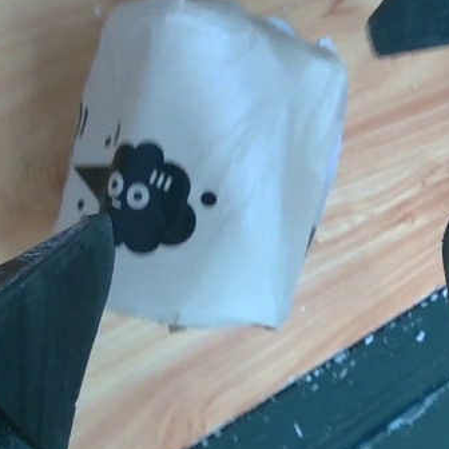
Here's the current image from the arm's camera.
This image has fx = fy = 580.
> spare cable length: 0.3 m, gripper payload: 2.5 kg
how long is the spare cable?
The spare cable is 0.3 m long.
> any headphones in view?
no, none in view
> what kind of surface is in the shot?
It's a light wood-grain surface with a dark, scuffed edge.
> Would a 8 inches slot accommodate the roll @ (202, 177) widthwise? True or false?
true
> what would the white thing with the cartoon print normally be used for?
likely wiping or cleaning, as tissue paper
